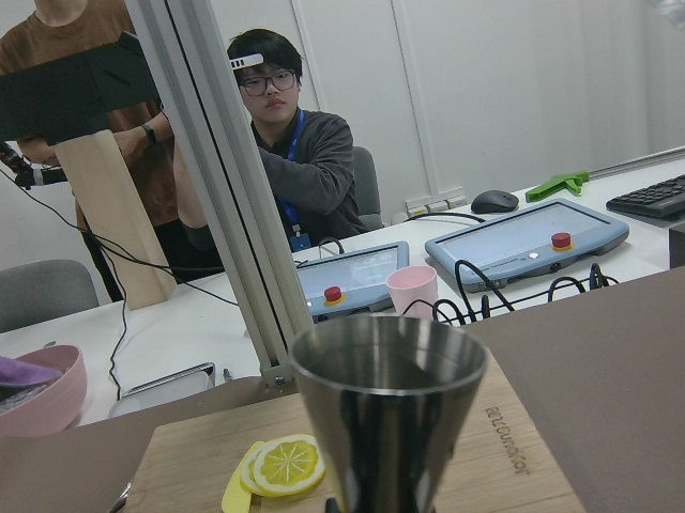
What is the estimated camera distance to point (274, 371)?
0.511 meters

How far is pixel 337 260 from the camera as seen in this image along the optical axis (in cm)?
102.1

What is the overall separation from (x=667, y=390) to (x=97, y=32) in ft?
5.696

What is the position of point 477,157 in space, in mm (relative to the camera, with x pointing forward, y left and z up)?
(2428, -657, 497)

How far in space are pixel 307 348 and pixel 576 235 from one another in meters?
0.809

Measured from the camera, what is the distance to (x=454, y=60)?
7.382 feet

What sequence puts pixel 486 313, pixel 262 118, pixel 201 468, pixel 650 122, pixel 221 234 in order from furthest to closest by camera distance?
pixel 650 122 → pixel 262 118 → pixel 486 313 → pixel 221 234 → pixel 201 468

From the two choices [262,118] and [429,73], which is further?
[429,73]

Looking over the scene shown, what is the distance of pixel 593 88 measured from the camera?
2.276m

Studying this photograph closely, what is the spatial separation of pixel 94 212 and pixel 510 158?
1.959 meters

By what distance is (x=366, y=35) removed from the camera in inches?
86.06

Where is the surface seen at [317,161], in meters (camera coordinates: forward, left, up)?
(1.228, 0.064, 0.241)

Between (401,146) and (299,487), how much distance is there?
2155 mm

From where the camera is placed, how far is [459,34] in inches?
87.11

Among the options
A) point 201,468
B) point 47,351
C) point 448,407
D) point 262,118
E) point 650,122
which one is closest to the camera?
point 448,407

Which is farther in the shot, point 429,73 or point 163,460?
point 429,73

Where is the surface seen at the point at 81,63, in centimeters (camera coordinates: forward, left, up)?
(96.5, 50.8, 38.2)

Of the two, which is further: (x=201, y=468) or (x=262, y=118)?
(x=262, y=118)

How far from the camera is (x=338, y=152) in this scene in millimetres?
1250

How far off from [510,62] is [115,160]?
1.865m

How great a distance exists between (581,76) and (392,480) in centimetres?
261.4

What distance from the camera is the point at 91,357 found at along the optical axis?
3.184 ft

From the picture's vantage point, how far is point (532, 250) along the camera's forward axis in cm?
82.3
